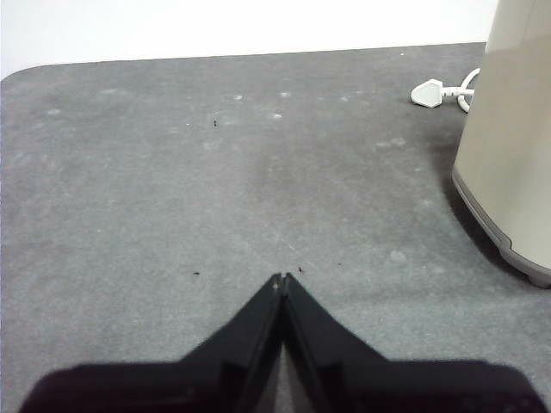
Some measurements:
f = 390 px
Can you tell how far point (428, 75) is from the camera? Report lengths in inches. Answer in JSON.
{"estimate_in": 22.8}
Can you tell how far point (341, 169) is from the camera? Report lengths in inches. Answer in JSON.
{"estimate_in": 14.9}
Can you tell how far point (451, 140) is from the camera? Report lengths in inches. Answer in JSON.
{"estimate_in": 16.5}
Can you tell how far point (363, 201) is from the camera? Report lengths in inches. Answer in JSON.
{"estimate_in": 13.2}
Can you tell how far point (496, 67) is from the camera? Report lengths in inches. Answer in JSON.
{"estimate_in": 10.1}
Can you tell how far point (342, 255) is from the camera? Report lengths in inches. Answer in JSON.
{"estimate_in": 11.2}
